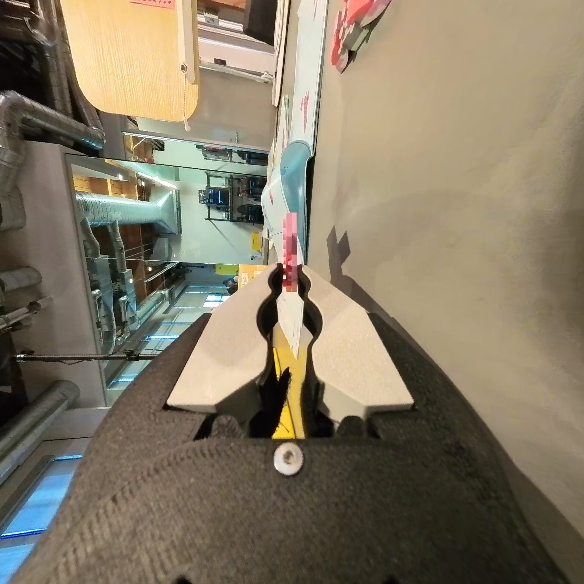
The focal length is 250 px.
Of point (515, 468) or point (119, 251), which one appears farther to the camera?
point (119, 251)

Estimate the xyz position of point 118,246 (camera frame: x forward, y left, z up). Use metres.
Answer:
(4.050, 2.868, 0.757)

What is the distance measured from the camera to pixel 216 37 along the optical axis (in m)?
3.46

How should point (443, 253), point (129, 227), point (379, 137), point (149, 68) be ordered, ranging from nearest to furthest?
point (443, 253) → point (379, 137) → point (149, 68) → point (129, 227)

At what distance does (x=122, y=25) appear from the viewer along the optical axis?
0.42 metres

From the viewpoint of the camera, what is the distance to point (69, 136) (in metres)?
2.53

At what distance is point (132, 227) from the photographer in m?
4.97

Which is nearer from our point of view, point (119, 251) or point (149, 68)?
point (149, 68)

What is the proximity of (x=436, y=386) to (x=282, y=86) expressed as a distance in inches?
20.27

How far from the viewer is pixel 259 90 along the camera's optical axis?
3646 mm

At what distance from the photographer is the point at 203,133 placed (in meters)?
3.75

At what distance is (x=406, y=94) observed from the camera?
95mm

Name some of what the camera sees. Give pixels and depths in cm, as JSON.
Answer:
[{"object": "grey table", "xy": [458, 221], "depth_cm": 7.1}, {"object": "pink lego assembly", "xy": [290, 240], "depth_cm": 14.4}, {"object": "light blue instruction booklet", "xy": [311, 79], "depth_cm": 22.8}]

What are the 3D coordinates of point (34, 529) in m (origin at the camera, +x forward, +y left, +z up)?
(2.210, 2.325, -2.142)

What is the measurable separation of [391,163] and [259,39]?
3.15 m

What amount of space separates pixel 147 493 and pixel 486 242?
0.09 m

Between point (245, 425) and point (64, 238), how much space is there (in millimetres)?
3373

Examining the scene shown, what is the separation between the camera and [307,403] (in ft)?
0.69
